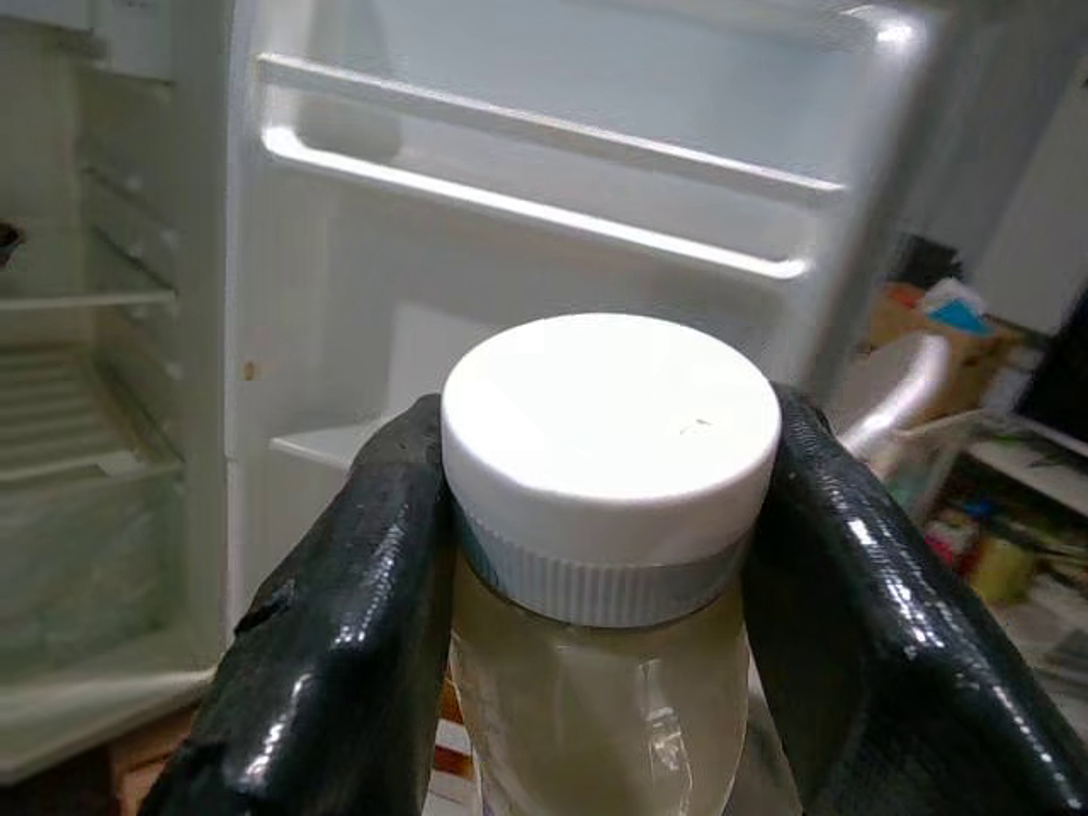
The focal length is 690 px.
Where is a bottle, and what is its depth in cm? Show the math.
Location: (609, 441)
Edges: (458, 565), (738, 565)
Span in pixels = 738 - 458 = 280 px
Actual span ≈ 3.0 cm
Distance = focal length × actual span / span in pixels = 690 × 3.0 / 280 = 7.4 cm
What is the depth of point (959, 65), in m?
0.328
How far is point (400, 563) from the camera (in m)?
0.061
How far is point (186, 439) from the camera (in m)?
0.667
